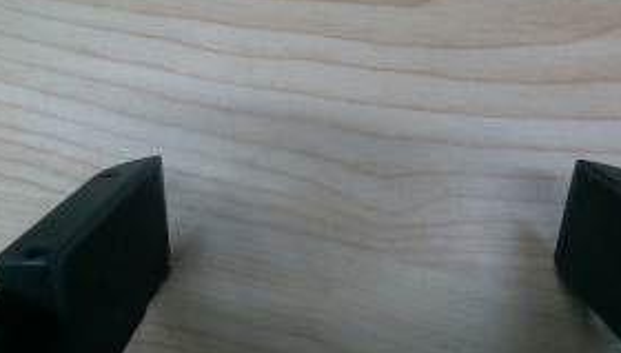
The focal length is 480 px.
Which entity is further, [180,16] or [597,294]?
[180,16]

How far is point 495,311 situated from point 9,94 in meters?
0.127

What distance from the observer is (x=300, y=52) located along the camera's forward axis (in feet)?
0.415

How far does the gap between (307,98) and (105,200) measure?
0.062 metres

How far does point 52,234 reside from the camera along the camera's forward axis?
63 mm

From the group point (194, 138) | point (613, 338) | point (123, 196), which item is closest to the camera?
point (123, 196)

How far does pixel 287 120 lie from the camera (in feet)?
0.386

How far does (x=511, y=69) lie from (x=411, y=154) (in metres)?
0.038

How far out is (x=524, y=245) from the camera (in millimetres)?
104

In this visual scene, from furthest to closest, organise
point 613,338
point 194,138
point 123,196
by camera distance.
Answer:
point 194,138 → point 613,338 → point 123,196

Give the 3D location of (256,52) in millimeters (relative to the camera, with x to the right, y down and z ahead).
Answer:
(-14, -33, 127)

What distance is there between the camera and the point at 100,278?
6.8 cm

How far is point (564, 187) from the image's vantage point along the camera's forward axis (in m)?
0.110

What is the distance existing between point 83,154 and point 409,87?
0.081 m

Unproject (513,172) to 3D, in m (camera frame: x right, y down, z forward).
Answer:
(0.047, -0.001, 0.112)

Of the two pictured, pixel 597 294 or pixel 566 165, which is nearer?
pixel 597 294

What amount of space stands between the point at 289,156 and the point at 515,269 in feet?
0.182

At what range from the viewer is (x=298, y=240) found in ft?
0.345

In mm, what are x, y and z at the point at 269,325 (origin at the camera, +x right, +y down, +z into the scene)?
(-8, 30, 98)

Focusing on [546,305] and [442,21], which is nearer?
[546,305]

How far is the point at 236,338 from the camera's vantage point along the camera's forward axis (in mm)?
97

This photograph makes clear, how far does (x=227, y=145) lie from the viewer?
0.378ft
